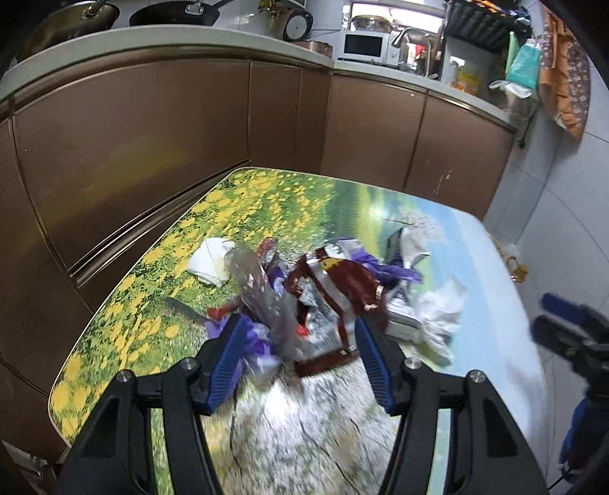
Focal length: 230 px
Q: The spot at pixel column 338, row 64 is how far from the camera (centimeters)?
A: 80.4
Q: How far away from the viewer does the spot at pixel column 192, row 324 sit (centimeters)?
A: 20.9
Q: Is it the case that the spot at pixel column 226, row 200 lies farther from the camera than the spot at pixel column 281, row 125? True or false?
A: False
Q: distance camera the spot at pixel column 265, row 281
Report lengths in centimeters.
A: 19.7
